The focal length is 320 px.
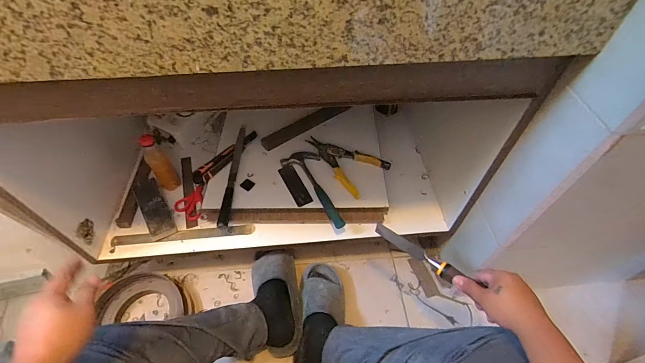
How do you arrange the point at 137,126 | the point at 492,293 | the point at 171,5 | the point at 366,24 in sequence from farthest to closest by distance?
the point at 137,126 → the point at 492,293 → the point at 366,24 → the point at 171,5

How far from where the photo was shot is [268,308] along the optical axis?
2.421 ft

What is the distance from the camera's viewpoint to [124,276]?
861mm

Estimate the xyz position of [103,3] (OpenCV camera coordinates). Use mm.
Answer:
(-206, -167, 299)

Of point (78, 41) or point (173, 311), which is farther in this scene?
point (173, 311)

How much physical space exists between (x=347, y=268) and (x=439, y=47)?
0.668m

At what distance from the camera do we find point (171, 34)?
327 mm

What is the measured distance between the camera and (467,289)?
1.720 ft

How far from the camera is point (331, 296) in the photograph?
0.780m

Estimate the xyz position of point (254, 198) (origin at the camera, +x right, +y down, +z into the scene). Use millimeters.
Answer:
(-175, 43, 809)

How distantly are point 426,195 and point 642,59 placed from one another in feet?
1.698

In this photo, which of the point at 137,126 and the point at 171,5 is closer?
the point at 171,5

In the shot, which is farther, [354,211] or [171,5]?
[354,211]

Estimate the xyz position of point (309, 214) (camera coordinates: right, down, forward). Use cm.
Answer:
(-3.2, 8.4, 79.6)

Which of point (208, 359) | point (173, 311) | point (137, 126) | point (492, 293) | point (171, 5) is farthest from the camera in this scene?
point (137, 126)

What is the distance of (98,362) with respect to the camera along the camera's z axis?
441 mm

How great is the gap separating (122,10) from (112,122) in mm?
675

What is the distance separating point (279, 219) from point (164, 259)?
0.377 meters

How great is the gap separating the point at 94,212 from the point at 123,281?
19.9 cm

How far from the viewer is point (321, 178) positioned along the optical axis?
845 mm

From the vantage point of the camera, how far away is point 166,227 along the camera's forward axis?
30.85 inches

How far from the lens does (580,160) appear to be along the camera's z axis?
16.59 inches

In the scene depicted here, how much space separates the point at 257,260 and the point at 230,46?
0.617 meters
